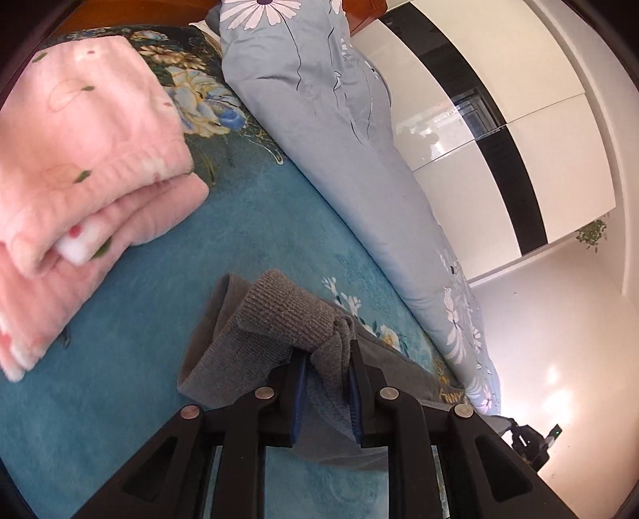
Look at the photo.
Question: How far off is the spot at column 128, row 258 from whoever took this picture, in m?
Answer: It's about 0.152 m away.

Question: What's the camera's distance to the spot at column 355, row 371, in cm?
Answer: Around 9.0 cm.

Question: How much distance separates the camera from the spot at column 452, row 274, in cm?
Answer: Looks like 103.8 cm.

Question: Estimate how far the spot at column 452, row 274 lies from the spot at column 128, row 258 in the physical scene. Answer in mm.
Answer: The distance is about 1169 mm.

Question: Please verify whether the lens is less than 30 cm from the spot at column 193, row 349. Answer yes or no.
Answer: yes

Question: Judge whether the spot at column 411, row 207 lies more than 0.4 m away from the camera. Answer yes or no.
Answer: yes

